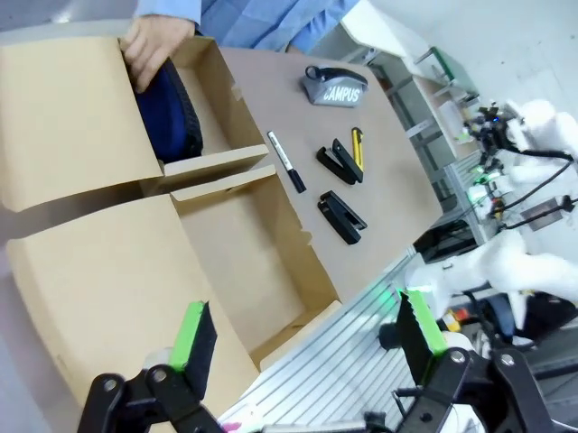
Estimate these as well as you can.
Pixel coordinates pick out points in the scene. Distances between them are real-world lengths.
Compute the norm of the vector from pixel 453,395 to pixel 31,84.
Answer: Looks like 452 millimeters.
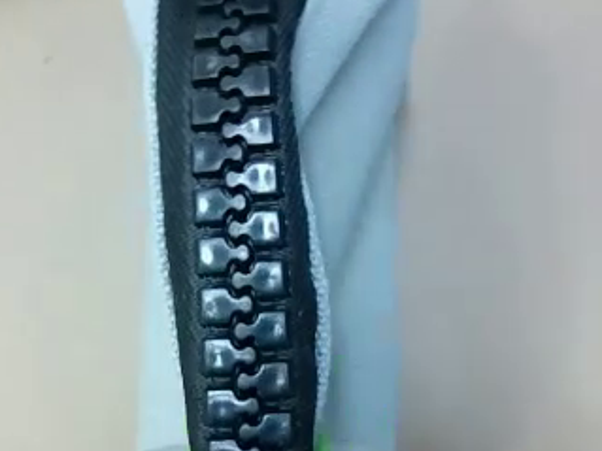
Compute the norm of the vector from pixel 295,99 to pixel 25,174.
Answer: Looks like 123 millimeters.
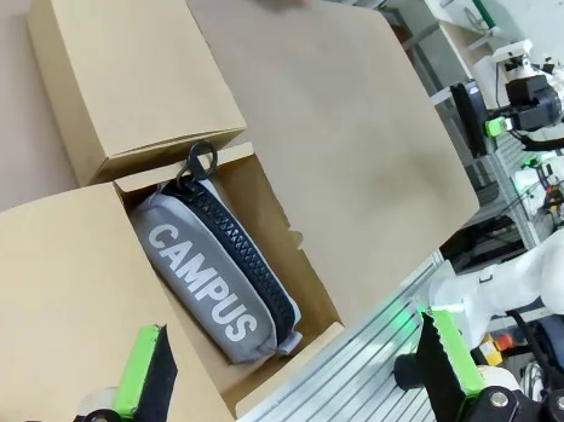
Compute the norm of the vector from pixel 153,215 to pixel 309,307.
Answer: Looks like 223 millimeters.
